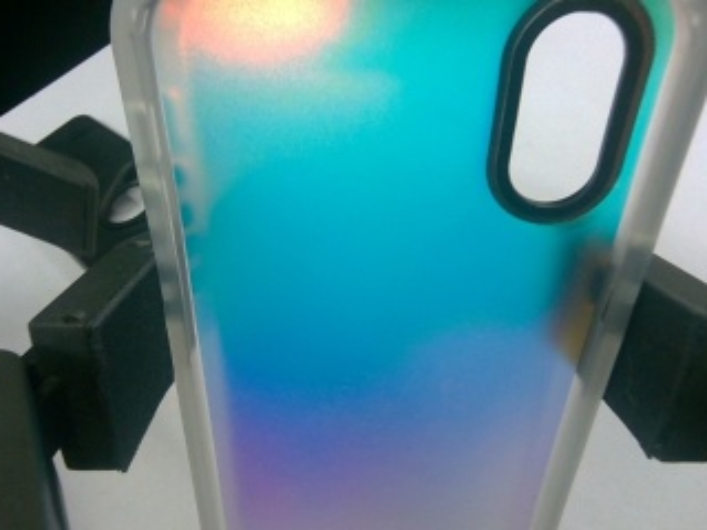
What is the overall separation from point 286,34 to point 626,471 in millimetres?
171

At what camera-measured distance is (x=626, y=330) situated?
84 mm

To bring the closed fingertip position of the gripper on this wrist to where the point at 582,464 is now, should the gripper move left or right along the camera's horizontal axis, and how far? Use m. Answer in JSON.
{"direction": "right", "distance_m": 0.073}

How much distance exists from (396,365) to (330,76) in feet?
0.16

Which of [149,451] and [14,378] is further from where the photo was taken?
[149,451]

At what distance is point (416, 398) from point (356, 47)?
0.06 meters

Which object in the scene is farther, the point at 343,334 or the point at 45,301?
the point at 45,301

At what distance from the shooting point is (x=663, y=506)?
15.3 cm

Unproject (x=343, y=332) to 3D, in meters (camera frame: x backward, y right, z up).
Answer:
(-0.083, -0.002, -0.012)

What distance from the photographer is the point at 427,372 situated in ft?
0.28

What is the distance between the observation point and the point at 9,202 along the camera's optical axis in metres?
0.12

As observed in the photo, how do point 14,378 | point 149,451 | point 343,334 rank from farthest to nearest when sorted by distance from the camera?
point 149,451 → point 343,334 → point 14,378

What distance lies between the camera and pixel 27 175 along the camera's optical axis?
0.392ft

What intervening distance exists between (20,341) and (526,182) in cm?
27.7

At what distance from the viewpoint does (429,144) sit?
6.9 centimetres

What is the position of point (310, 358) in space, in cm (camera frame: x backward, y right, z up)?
(-8.5, -0.8, -1.7)

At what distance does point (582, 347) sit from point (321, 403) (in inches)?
1.86

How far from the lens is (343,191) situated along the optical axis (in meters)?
0.07

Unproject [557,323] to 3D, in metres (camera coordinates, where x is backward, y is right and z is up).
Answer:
(-0.083, 0.035, -0.010)

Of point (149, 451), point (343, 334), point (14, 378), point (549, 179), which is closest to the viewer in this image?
point (14, 378)

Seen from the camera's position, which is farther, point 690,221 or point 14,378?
point 690,221

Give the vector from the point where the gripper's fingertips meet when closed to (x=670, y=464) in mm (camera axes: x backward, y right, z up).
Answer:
(-47, 99, -59)

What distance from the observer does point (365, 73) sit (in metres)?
0.07

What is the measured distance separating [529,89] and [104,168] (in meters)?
0.27

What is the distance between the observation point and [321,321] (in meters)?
0.08

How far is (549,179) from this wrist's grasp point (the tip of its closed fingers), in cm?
16.5

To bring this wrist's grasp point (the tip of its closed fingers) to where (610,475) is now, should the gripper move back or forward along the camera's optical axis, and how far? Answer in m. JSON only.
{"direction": "forward", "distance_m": 0.048}
